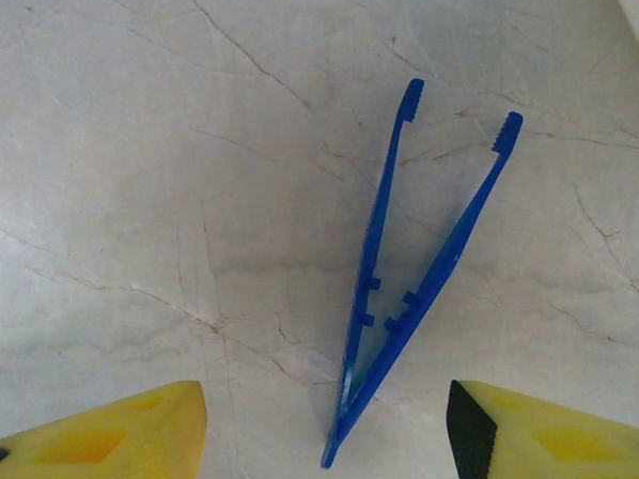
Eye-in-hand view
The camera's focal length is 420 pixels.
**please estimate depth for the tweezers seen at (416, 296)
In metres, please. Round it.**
Around 0.11 m

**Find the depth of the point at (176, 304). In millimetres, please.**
Around 120 mm

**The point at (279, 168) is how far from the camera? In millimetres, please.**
Around 110 mm

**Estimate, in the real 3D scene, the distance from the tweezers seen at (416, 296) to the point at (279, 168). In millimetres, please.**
Around 50 mm

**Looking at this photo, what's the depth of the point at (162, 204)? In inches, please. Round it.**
Around 4 in

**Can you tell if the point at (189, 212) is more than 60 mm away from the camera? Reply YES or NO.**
YES

